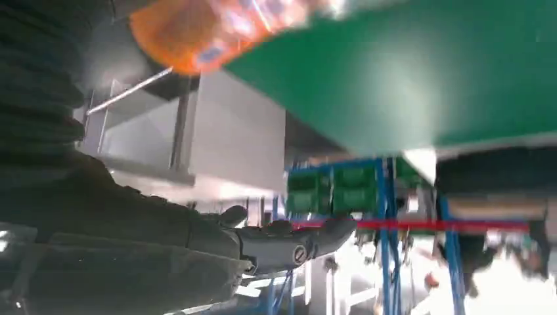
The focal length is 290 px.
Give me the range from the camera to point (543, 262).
3.35m.
